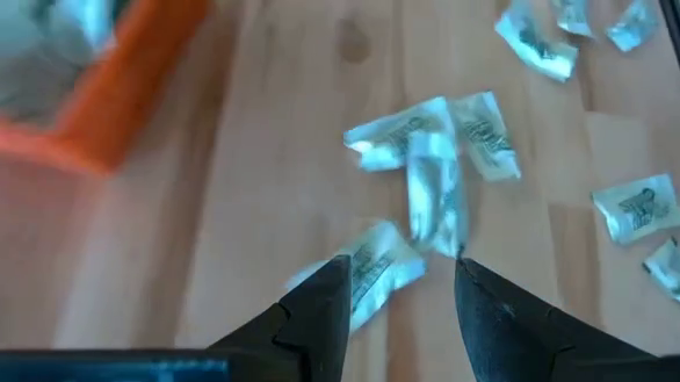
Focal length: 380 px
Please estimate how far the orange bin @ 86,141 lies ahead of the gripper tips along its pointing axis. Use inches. The along-axis distance from the fingertips to the orange bin @ 86,141 works out to 1.5 in.
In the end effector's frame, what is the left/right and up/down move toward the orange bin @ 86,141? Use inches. The sideways and vertical offset from the gripper's axis to the orange bin @ 86,141 is 4.5 in to the left and 1.3 in up.
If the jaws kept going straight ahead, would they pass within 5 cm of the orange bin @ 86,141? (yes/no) no
